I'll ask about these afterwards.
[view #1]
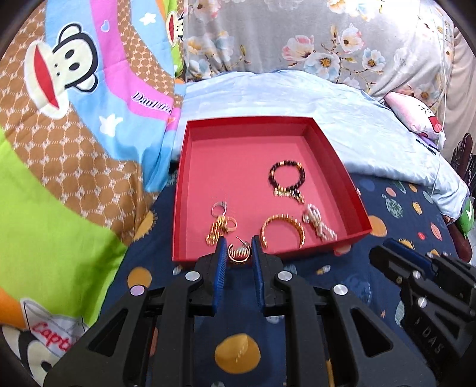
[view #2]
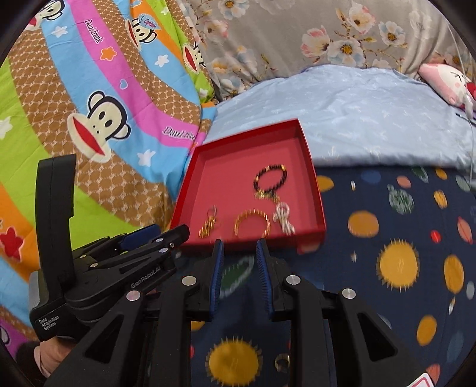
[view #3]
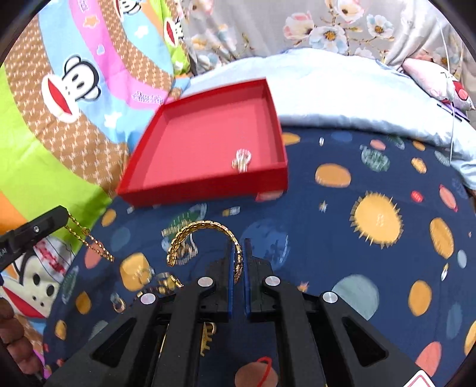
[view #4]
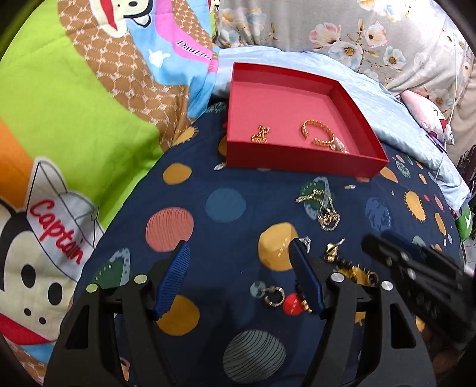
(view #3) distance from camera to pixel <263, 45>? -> 0.760 metres
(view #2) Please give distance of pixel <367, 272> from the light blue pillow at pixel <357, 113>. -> 0.433 metres
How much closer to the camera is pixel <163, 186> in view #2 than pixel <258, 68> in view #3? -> 0.265 metres
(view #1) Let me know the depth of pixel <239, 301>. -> 0.176 metres
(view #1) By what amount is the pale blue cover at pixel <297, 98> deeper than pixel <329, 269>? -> 0.426 metres
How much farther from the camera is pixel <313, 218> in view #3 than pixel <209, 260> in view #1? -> 0.090 metres
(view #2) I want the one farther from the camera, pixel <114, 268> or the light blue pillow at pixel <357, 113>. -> the light blue pillow at pixel <357, 113>
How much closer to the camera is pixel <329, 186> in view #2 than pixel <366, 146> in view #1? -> 0.074 metres
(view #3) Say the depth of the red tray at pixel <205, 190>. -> 0.220 metres
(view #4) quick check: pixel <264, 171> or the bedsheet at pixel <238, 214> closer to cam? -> the bedsheet at pixel <238, 214>
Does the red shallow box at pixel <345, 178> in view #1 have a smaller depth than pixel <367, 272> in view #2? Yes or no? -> no
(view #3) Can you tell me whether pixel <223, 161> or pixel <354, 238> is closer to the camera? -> pixel <354, 238>
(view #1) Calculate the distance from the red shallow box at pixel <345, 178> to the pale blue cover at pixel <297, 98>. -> 0.523 metres
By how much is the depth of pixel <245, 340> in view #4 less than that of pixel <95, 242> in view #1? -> 0.063 metres
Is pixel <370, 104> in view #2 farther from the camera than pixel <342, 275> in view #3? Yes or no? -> yes
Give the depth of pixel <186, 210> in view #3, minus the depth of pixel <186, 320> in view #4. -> 0.121 metres
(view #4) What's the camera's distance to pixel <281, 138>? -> 0.265 metres
